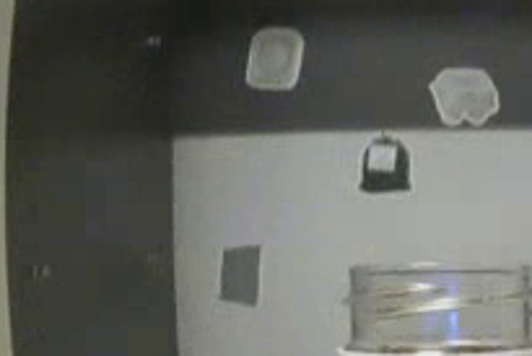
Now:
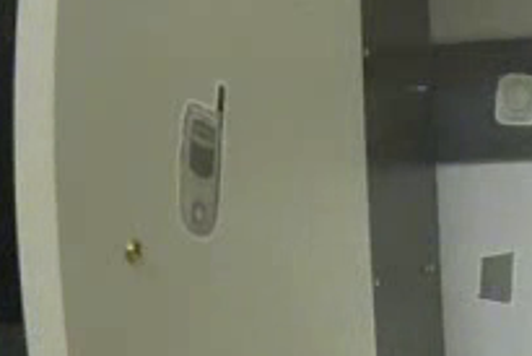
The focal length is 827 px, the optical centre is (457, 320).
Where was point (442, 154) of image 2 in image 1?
[180, 123]
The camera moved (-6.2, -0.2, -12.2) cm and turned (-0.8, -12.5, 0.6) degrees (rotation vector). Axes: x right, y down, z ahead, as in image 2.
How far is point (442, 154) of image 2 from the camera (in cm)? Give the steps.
In image 1: (180, 123)
Lens distortion: too large to triangulate
Estimated depth ≈ 68.7 cm
